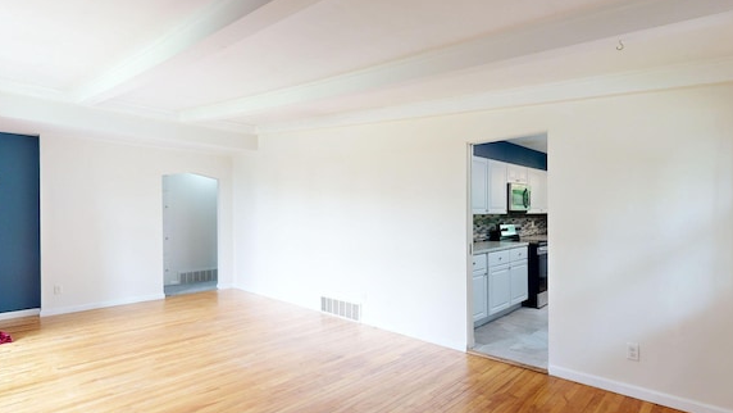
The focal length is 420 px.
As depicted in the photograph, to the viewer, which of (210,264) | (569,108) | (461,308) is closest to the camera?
(569,108)

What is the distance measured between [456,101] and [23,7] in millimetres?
3328

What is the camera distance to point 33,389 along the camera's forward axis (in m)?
3.39

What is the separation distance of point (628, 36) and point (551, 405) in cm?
254

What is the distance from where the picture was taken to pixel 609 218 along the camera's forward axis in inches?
130

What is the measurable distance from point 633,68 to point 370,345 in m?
3.43

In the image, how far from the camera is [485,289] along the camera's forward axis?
496cm

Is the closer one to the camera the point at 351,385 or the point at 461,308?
the point at 351,385

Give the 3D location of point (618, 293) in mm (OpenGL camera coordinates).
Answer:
(2007, -689, -3250)

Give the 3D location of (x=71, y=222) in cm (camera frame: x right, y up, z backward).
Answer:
(-401, -22, -584)

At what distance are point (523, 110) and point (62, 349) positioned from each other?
5.09 meters

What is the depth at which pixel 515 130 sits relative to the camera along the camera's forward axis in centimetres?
385

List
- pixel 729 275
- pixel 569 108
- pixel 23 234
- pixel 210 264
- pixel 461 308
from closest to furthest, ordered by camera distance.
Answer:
pixel 729 275
pixel 569 108
pixel 461 308
pixel 23 234
pixel 210 264

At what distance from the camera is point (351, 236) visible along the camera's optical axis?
17.5 feet

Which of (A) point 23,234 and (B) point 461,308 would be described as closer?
(B) point 461,308

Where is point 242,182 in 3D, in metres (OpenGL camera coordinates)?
(-2.09, 0.40, -7.18)

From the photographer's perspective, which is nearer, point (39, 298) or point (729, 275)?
point (729, 275)

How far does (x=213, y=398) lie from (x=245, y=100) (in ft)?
9.80

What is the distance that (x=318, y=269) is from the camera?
580 cm

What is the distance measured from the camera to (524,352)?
4.12m

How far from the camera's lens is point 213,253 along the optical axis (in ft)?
28.3

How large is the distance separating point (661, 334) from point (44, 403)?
182 inches

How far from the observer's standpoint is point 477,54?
284 cm
